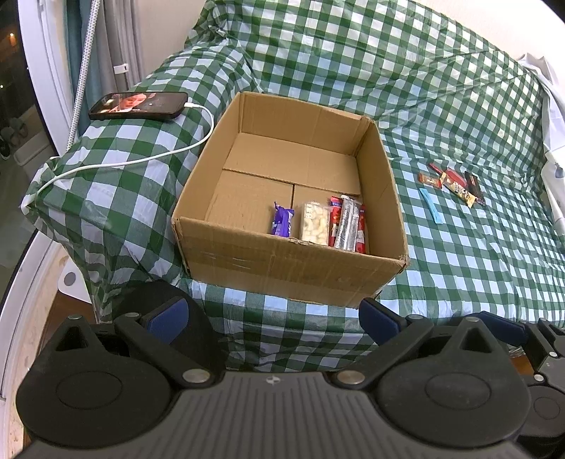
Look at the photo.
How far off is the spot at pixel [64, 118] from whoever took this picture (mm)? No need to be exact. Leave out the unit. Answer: 731
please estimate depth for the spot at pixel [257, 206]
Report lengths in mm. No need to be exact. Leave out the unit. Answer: 439
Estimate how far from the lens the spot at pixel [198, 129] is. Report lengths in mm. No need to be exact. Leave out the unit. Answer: 401
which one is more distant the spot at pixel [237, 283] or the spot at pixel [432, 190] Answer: spot at pixel [432, 190]
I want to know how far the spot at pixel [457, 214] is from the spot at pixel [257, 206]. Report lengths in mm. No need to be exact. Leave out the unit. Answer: 498
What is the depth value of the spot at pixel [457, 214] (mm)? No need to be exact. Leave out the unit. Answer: 544
